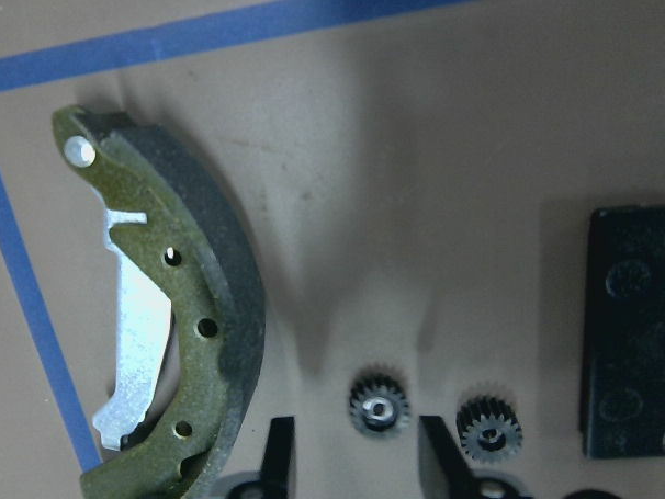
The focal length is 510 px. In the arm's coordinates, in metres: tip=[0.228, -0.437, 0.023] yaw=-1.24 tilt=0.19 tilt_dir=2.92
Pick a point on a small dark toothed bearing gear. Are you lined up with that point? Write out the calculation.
Small dark toothed bearing gear: at (378, 405)
Where the gripper would land: (358, 398)
Error right in the picture: about 0.008 m
Error up in the picture: about -0.003 m
Picture right, in the arm's axes = (cos(yaw), sin(yaw)) = (cos(-1.24), sin(-1.24)) = (0.325, -0.946)
Picture up, in the arm's axes = (-sin(yaw), cos(yaw)) = (0.946, 0.325)
Move = error right * picture right + error up * picture up = 0.008 * (0.325, -0.946) + (-0.003) * (0.946, 0.325) = (0.000, -0.009) m
Goal = tip + move = (0.228, -0.437) + (0.000, -0.009) = (0.228, -0.446) m
Length of the move = sqrt(0.000^2 + (-0.009)^2) = 0.009 m
Lined up (within 0.02 m)? 0.009 < 0.02, so yes
